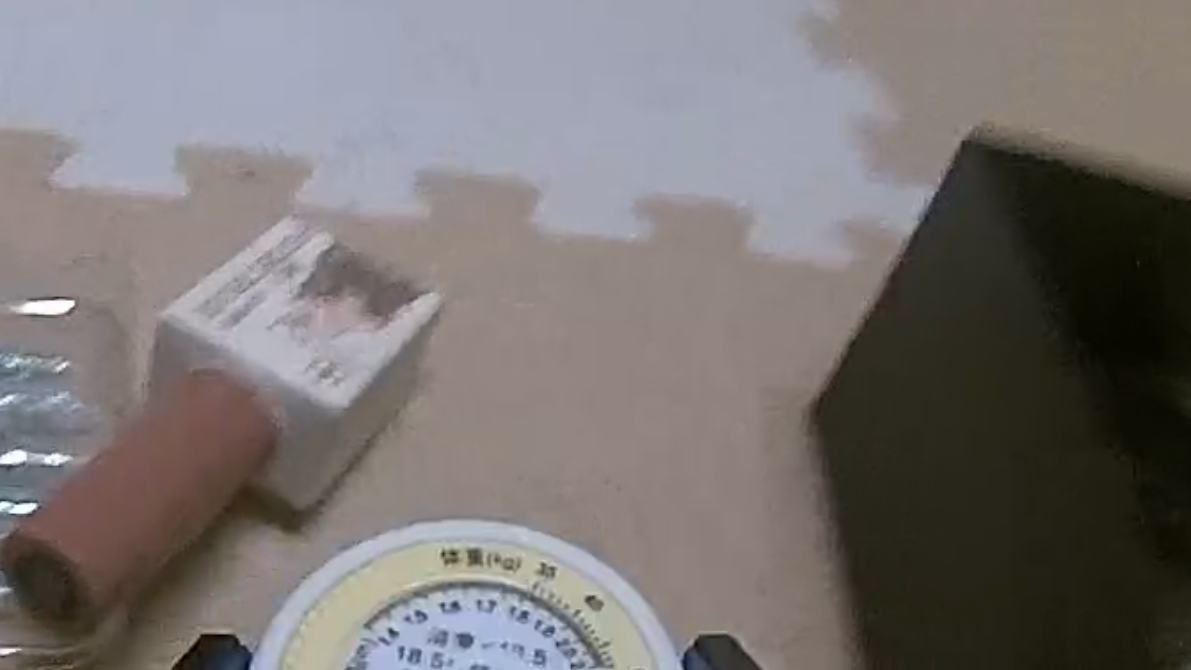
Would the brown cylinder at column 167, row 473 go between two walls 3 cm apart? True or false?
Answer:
True
